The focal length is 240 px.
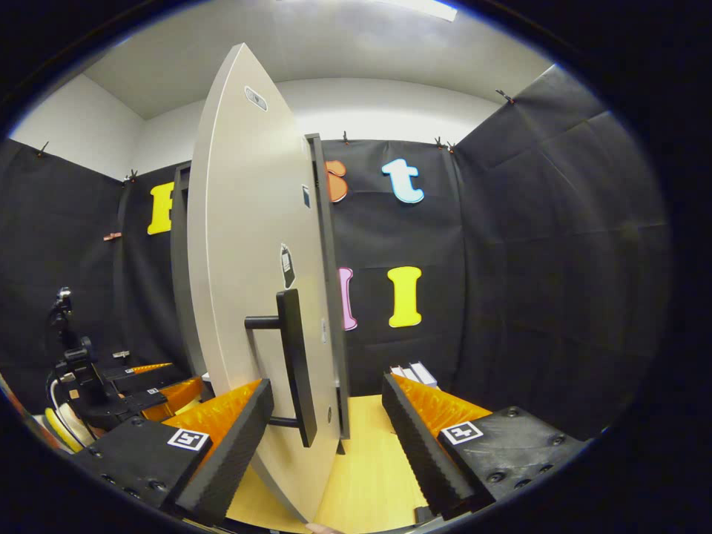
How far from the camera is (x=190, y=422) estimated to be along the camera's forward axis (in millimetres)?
67

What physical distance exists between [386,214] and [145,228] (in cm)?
114.2

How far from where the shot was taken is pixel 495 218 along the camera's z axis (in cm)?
84.2

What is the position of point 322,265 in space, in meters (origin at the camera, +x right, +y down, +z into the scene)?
(-0.058, -0.004, 0.409)

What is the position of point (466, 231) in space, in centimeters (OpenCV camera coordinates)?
(50.9, -18.0, 99.3)

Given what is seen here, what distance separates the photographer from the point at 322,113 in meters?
1.01

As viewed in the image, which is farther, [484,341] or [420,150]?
[420,150]

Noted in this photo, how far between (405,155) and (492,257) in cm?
65.3

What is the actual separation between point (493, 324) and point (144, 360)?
1.62 metres

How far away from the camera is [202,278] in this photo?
0.11 metres

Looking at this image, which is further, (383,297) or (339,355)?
(383,297)

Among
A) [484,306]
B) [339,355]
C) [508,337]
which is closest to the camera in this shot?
[339,355]

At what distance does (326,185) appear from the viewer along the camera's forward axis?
42.9 centimetres

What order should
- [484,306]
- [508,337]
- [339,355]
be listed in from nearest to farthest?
[339,355], [508,337], [484,306]

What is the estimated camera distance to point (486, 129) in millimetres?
762

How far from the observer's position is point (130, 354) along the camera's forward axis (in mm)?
698

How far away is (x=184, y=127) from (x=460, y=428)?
1627mm

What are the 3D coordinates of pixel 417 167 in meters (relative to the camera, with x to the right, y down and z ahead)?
(0.303, -0.527, 1.011)

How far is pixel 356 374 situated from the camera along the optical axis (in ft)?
3.04

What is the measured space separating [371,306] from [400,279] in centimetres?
17.1

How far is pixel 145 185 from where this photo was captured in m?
0.81

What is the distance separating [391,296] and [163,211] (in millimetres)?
1135

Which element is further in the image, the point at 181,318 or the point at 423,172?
the point at 423,172
